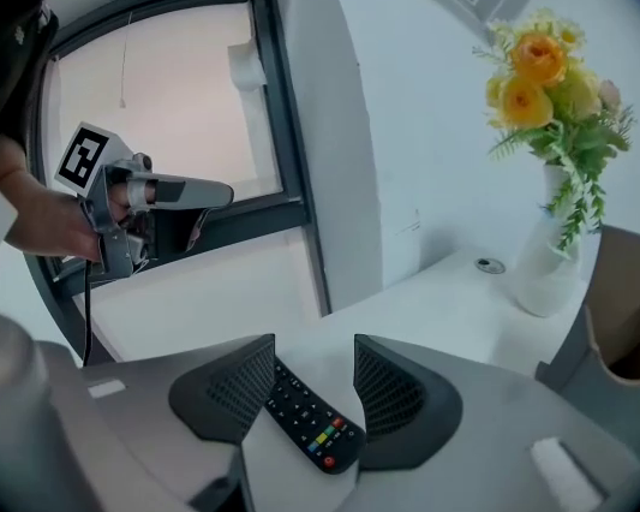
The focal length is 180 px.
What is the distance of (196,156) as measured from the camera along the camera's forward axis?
39.8 cm

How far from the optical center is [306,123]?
1.205ft

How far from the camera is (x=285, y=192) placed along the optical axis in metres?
0.478

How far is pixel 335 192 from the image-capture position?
14.26 inches

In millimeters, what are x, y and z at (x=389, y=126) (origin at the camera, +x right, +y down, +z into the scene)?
(105, -191, 224)

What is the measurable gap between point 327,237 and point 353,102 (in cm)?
31.5

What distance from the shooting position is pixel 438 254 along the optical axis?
0.370 meters

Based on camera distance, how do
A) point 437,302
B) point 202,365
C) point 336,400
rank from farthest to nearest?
point 437,302
point 336,400
point 202,365

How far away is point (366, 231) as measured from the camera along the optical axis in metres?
0.307

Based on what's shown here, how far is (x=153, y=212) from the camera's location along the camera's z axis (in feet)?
0.535

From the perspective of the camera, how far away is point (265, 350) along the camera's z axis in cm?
9.9

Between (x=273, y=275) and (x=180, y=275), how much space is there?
29.7 centimetres

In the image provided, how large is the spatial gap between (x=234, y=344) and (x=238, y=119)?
0.568 meters

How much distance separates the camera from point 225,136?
16.21 inches

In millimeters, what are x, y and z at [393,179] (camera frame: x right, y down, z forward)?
(113, -116, 254)

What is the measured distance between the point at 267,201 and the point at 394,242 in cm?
33.8

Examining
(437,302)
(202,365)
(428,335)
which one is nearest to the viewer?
(202,365)

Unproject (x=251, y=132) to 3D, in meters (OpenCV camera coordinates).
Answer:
(-0.196, -0.353, 0.438)

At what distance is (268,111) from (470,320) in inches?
24.65

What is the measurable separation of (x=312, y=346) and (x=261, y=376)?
137 millimetres

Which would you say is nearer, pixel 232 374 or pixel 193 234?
pixel 232 374

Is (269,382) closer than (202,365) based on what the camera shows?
No
